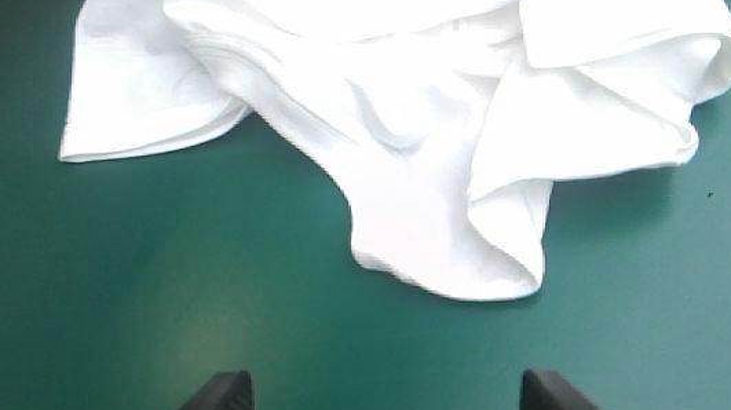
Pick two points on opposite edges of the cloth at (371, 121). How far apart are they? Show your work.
Actual size ≈ 30.1 cm
Edges: (68, 121), (689, 121)
Apparent size = 689 − 68 = 621 px
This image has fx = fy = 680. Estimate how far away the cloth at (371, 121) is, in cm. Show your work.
Distance from the camera = focal length × actual size / apparent size = 680 × 30.1 / 621 = 33.0 cm
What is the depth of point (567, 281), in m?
0.27
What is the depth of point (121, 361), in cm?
30.1
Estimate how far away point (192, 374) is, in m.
0.29
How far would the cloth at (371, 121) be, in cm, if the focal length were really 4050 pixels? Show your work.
Distance from the camera = focal length × actual size / apparent size = 4050 × 30.1 / 621 = 196.3 cm
